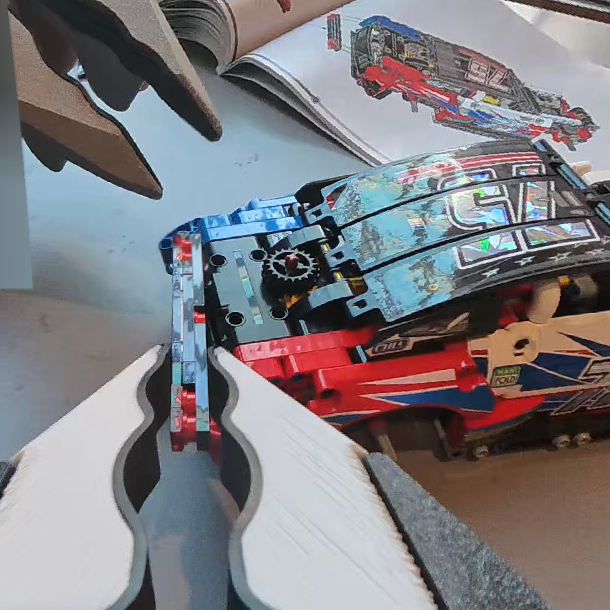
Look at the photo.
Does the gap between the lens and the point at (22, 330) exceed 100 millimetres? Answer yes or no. Yes.
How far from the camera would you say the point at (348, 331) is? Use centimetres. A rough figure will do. The point at (348, 331) sits about 20 centimetres away.
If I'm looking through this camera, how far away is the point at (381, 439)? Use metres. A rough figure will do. It's about 0.20 metres away.
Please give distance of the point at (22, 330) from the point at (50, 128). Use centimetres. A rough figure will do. About 11 centimetres, straight-line.
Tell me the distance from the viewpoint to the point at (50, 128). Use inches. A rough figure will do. Close to 8 inches.
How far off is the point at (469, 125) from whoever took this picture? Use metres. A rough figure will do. Its depth is about 0.40 metres.
